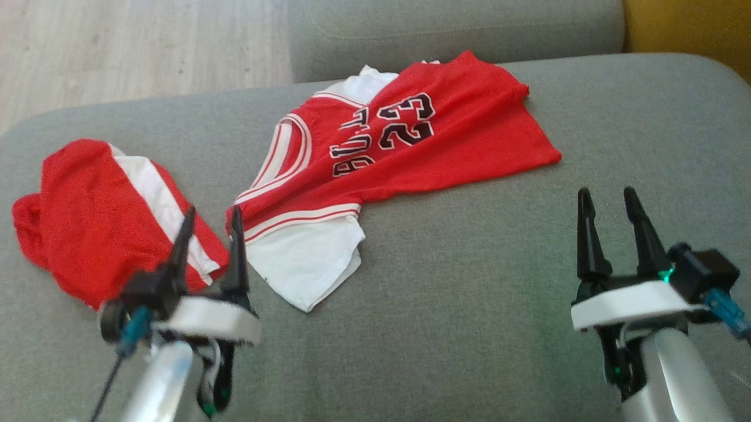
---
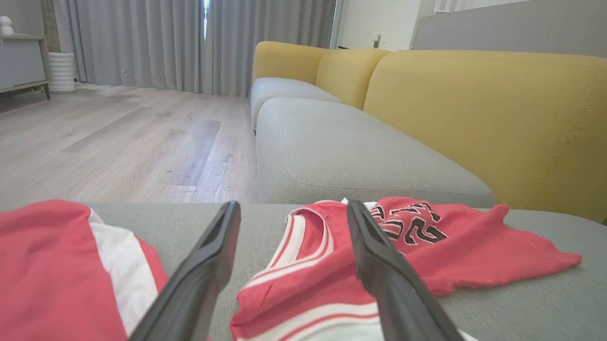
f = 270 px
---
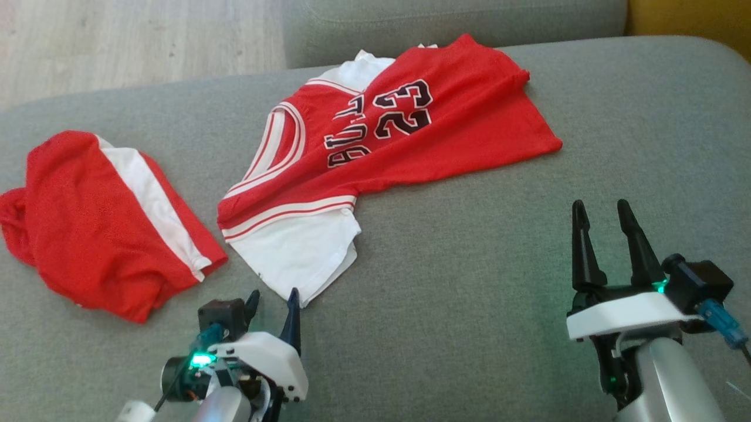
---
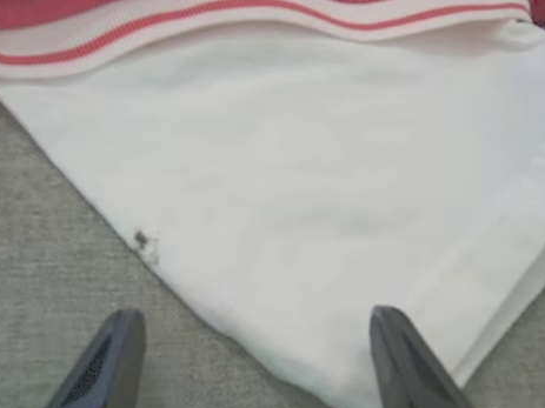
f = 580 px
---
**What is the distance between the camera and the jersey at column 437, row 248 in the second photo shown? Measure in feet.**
The jersey at column 437, row 248 in the second photo shown sits about 1 ft away.

